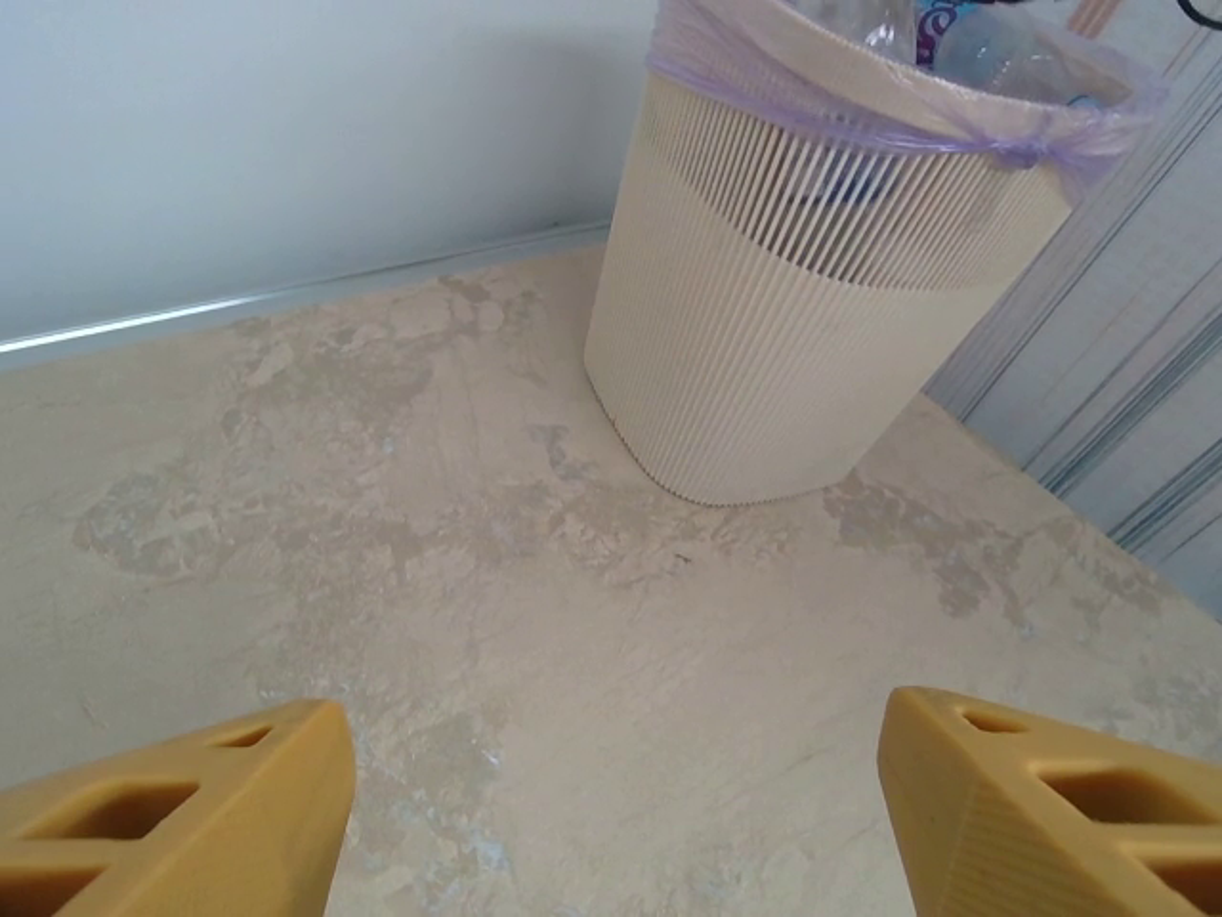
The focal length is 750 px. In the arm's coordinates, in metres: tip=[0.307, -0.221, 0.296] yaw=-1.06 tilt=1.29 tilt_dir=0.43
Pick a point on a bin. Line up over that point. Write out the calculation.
Bin: pixel (802, 325)
Spot straight below the gripper: below the image
Offset right in the image ≈ 0.137 m
Offset up in the image ≈ 0.302 m
Image right, in the arm's axes = (cos(yaw), sin(yaw)) = (cos(-1.06), sin(-1.06)) = (0.489, -0.872)
Image up, in the arm's axes = (-sin(yaw), cos(yaw)) = (0.872, 0.489)
Move = offset right · image right + offset up · image up = 0.137 · (0.489, -0.872) + 0.302 · (0.872, 0.489) = (0.330, 0.028) m
Target = tip + move = (0.307, -0.221) + (0.330, 0.028) = (0.637, -0.193) m
Distance to move = √(0.330² + 0.028²) = 0.331 m
Already lined up (within 0.02 m)? 0.331 ≥ 0.02, so no
